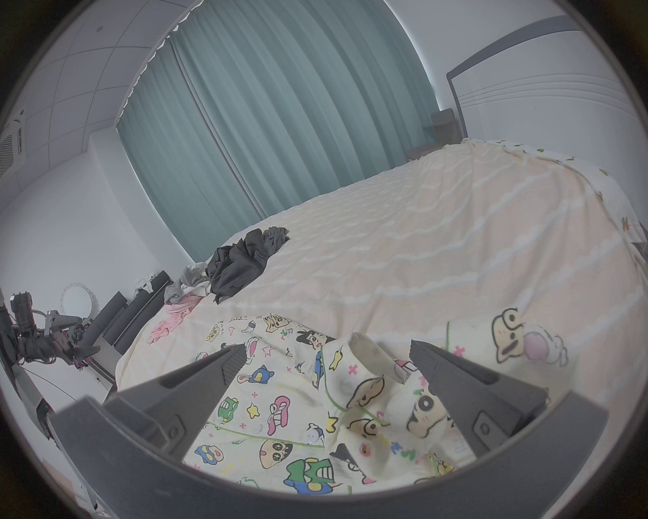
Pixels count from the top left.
Quick one: the spot at pixel (451,149) or the spot at pixel (356,121), which is farther out from the camera? Answer in a sentence. Of the spot at pixel (356,121) and the spot at pixel (451,149), the one farther from the camera is the spot at pixel (356,121).
Is the spot at pixel (316,213) nearer the camera than the spot at pixel (210,156), or is it the reverse? Answer in a sentence. Between the spot at pixel (316,213) and the spot at pixel (210,156), the lens is nearest to the spot at pixel (316,213).
The spot at pixel (333,349) nearer to the lens than the spot at pixel (244,146)? (Y/N) Y
Distance of the spot at pixel (186,231) from camera < 3.6 m? (Y/N) Y
From the spot at pixel (244,146), how far is the spot at pixel (186,231)? Answer in a sentence. The real-world distance between the spot at pixel (244,146) and the spot at pixel (186,231) is approximately 1.444 m.
